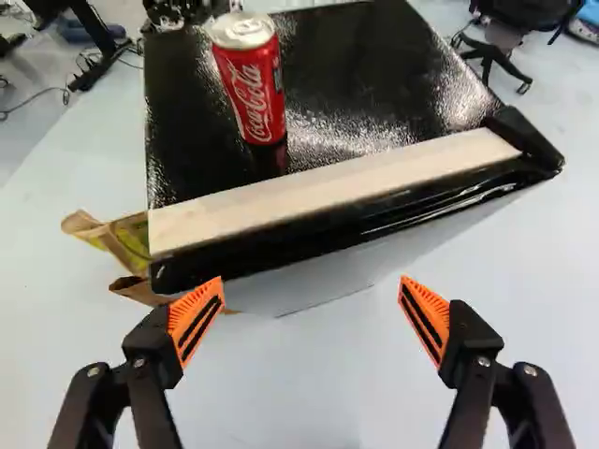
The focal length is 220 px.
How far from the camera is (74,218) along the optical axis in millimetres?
778

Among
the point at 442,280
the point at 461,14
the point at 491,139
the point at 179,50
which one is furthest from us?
the point at 461,14

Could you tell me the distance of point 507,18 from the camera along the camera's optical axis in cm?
120.4

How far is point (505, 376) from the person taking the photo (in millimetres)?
103

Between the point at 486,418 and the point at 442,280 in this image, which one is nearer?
the point at 486,418

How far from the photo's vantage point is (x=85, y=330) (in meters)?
0.905

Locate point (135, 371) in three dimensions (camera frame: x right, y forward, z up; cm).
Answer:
(-7.9, 10.0, -6.3)

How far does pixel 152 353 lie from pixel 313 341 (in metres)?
0.895

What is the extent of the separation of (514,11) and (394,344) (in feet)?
6.177

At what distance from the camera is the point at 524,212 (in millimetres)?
1155

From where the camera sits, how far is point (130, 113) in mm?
1365

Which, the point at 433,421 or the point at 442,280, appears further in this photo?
the point at 442,280

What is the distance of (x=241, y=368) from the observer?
87.4 centimetres

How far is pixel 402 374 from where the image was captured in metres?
0.867

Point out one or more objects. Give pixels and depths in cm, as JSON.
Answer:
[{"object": "red soda can", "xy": [252, 83], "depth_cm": 20.2}, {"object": "pale strip", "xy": [337, 191], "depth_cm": 24.5}]

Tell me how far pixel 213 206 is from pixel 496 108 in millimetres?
386

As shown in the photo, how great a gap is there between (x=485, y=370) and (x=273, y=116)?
0.872 feet

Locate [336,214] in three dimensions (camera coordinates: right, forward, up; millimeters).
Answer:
(30, 241, 21)
